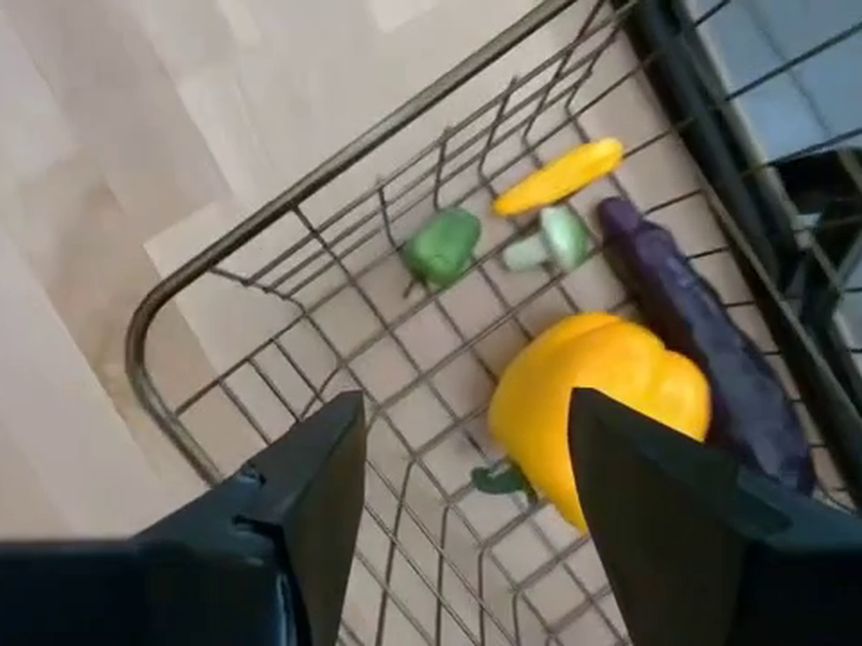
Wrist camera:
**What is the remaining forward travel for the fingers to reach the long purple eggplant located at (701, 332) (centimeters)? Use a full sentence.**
Along the gripper's pointing direction, the long purple eggplant located at (701, 332) lies ahead of the fingertips by 13.3 cm.

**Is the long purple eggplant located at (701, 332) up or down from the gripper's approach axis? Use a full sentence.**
In the end effector's frame, the vertical direction toward the long purple eggplant located at (701, 332) is down.

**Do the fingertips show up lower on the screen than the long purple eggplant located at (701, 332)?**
Yes.

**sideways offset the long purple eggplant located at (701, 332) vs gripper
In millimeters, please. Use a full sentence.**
To be in line with the long purple eggplant located at (701, 332), the fingertips should slide 116 mm right.

